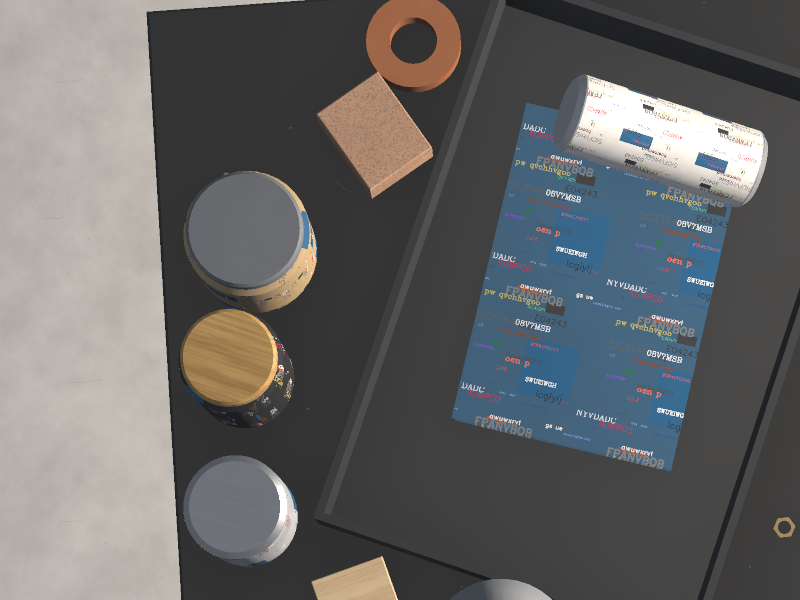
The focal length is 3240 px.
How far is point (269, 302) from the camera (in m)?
2.139
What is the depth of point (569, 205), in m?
2.173
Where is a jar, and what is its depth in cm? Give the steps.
Pixel: (236, 368)
Edge pixels: (201, 404), (273, 332)
Span in the image = √((273 − 201)² + (404 − 332)²) = 102 px
Real span ≈ 6.6 cm
Depth = focal length × real span ÷ span in the image = 3240 × 6.6 ÷ 102 = 209.6 cm
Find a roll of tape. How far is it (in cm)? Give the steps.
Pixel: (423, 70)
Edge pixels: (366, 46), (460, 46)
Span in the image = 460 − 366 = 94 px
Real span ≈ 6.4 cm
Depth = focal length × real span ÷ span in the image = 3240 × 6.4 ÷ 94 = 220.6 cm
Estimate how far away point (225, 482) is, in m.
2.052
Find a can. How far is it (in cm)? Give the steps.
Pixel: (660, 141)
Edge pixels: (559, 108), (762, 174)
Span in the image = √((762 − 559)² + (174 − 108)²) = 213 px
Real span ≈ 14.0 cm
Depth = focal length × real span ÷ span in the image = 3240 × 14.0 ÷ 213 = 213.0 cm
